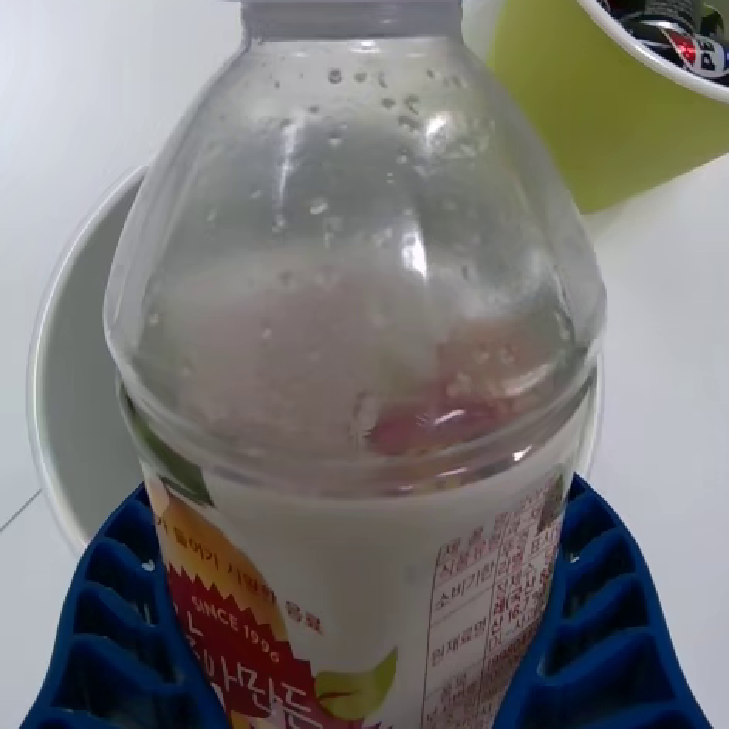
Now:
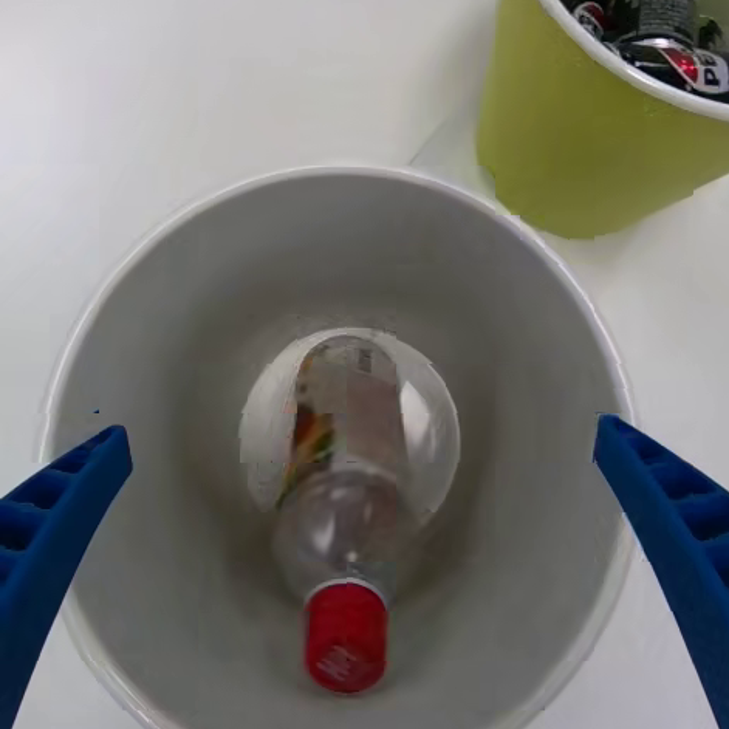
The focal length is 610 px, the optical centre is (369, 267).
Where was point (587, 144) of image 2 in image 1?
[586, 115]
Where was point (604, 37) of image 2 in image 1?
[612, 13]
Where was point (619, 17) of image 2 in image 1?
out of view
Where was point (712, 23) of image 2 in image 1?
[716, 14]
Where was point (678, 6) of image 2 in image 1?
out of view
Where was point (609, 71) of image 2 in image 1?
[615, 44]
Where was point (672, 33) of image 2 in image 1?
[676, 17]
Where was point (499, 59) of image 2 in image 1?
[510, 26]
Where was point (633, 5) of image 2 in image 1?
out of view
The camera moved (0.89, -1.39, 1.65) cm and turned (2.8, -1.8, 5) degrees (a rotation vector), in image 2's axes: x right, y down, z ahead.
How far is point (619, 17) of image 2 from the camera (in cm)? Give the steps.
Match in image 1: out of view, so can't triangulate
Depth by eye ≈ 35.7 cm
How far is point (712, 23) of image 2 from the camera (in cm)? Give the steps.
Match in image 1: (716, 14)
Lens distortion: small
With the camera's turn undone = (716, 14) rotated by (-2.8, 1.8, -5) degrees = (712, 14)
Disparity in y = 14 - 23 = -9 px, too small to triangulate
Depth by eye ≈ 38.2 cm
